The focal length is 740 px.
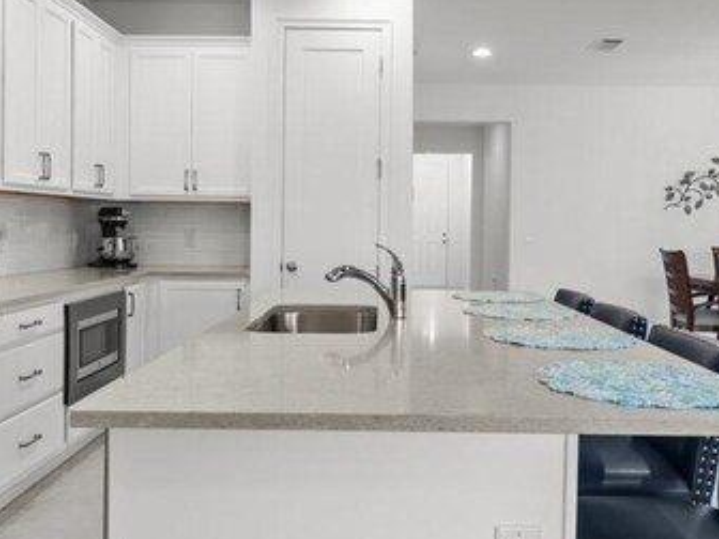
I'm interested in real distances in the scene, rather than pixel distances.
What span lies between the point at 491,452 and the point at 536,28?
4962 mm

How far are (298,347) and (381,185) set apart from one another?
2.63 meters

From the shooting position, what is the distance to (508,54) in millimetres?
6471

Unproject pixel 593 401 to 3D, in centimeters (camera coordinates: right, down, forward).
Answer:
(39, 22, 121)

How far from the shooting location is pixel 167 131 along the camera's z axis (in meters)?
4.64

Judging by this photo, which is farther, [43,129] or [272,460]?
[43,129]

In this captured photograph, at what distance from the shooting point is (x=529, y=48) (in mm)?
6212

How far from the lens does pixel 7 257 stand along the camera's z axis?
4057mm

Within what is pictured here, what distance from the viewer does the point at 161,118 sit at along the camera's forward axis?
4.64m

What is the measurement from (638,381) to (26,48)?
129 inches

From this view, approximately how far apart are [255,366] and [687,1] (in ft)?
14.8

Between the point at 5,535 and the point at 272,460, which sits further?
the point at 5,535

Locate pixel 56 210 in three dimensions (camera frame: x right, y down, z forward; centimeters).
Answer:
(-184, -37, 463)

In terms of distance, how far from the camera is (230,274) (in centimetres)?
439

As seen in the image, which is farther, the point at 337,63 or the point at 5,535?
the point at 337,63

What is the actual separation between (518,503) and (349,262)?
305 centimetres

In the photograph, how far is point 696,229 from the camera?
7765mm

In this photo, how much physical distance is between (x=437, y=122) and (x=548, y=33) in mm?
2669

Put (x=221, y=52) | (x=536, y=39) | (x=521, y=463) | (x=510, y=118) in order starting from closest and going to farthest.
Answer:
(x=521, y=463) → (x=221, y=52) → (x=536, y=39) → (x=510, y=118)

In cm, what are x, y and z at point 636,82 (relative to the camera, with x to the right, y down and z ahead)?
(297, -200, 761)

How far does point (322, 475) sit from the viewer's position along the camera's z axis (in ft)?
4.18

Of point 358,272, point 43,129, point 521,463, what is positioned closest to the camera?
point 521,463

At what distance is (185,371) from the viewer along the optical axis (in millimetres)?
1452
